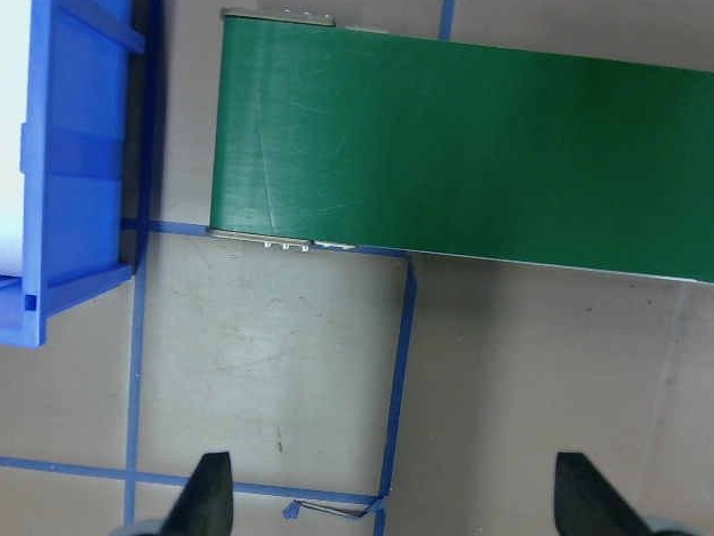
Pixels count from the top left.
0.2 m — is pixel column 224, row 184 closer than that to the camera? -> no
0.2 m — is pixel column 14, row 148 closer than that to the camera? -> no
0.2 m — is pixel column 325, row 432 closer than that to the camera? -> no
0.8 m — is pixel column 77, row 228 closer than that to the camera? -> yes
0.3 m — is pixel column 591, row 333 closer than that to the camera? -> no
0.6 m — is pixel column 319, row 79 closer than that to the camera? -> yes
